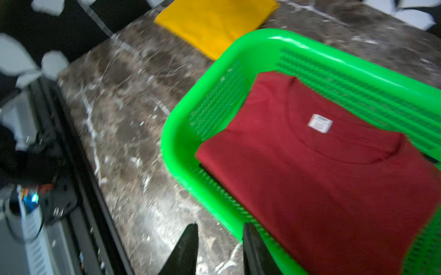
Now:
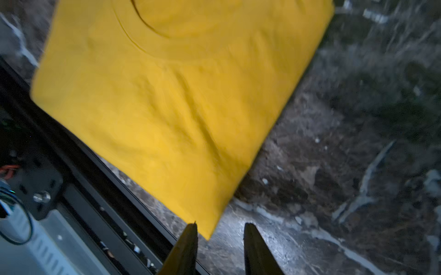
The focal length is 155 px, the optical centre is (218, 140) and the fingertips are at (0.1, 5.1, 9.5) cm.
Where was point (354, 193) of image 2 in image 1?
[228, 258]
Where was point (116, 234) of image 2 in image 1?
[92, 250]
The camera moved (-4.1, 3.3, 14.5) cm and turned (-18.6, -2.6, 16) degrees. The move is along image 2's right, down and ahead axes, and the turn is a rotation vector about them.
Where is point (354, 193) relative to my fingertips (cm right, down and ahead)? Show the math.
Match in image 1: (228, 258)
Lens distortion: small
Corrected for the turn = (228, 258) rotated by (18.6, 2.6, -16) degrees = (254, 187)
Shift in x = 254 - 354 = -100 px
Pixels from centre = 254 - 218 = 36 px
Depth = (focal length · move right - pixels from centre · move ahead) / shift = (155 · (-4.1) - 36 · 14.5) / (-100) = (-635.5 - 522) / (-100) = -1157.5 / (-100) = 11.6 cm
Right of the camera ≈ 10.3 cm
Down from the camera ≈ 3.8 cm
From the fingertips = (right, down, depth) - fingertips = (10.3, 3.8, 11.6) - (0.1, 5.1, 9.5) = (10.2, -1.3, 2.1) cm
Between the fingers? no
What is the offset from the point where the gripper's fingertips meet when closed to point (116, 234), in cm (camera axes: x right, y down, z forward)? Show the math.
Match in image 1: (92, 250)
Lens distortion: small, but non-square pixels can throw off triangulation
Depth ≈ 16.5 cm
Right of the camera ≈ -10.9 cm
Down from the camera ≈ 9.4 cm
From the fingertips = (right, down, depth) - fingertips = (-10.9, 9.4, 16.5) - (0.1, 5.1, 9.5) = (-11.0, 4.3, 7.0) cm
Between the fingers? no
